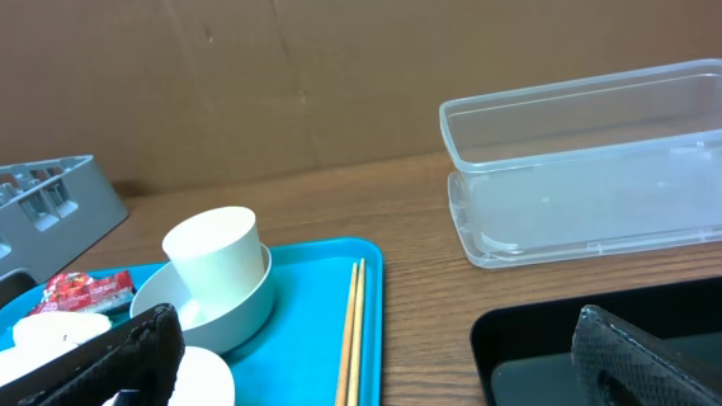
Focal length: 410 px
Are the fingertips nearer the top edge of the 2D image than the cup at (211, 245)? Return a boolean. False.
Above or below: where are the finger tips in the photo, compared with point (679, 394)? In the photo, the finger tips are above point (679, 394).
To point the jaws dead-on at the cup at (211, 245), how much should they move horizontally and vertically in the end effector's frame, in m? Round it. To line the gripper up with the cup at (211, 245) in its own frame, it should move 0.14 m left and 0.12 m down.
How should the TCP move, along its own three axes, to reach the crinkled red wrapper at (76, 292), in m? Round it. Move 0.30 m left, 0.20 m down and 0.25 m forward.
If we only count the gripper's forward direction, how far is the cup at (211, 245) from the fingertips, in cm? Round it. It's 21 cm.
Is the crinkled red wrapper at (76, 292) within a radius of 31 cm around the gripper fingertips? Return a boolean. false
